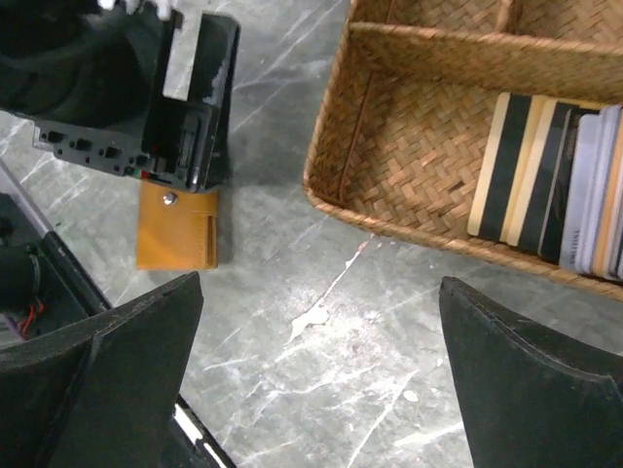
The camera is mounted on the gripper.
Estimate the distance between the camera and point 211,281. I need it in millimetres. 334mm.
Estimate the camera's range to point 243,342. I need it in millimetres. 317mm.
Point 180,273 and point 356,79: which is further from the camera? Point 180,273.
checking depth order, point 548,184 or point 317,78 nearer the camera? Point 548,184.
Point 150,305 — depth? I need it in millimetres. 113mm.
How far is point 317,78 away from point 150,305? I need it in millimetres. 238mm.
Q: distance between point 356,79 and point 211,281? I need it in millimetres. 185mm.
